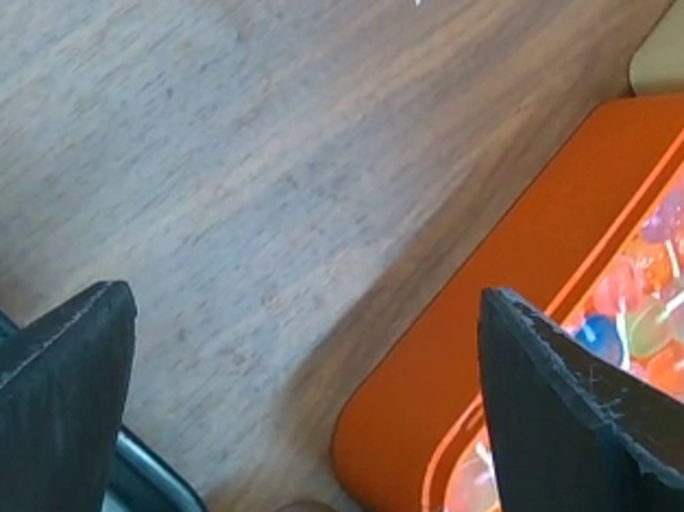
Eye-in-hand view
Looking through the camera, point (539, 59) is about 30.6 cm away.
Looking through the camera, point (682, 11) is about 32.2 cm away.
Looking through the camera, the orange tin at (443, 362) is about 26.0 cm away.
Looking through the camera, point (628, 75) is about 32.9 cm away.
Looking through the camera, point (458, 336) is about 26.5 cm away.
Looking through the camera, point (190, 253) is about 25.0 cm away.
